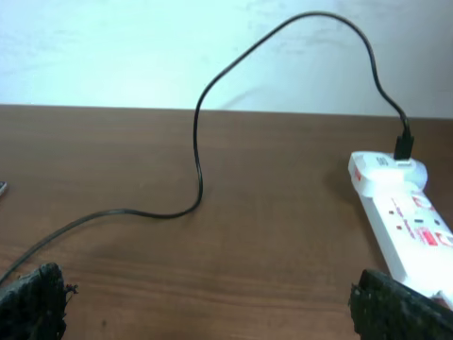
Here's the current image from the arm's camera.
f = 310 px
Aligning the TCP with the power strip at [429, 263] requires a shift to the right.
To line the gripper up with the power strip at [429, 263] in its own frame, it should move 18.3 cm right and 10.9 cm down.
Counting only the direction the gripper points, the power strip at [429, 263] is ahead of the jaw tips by 13.0 cm.
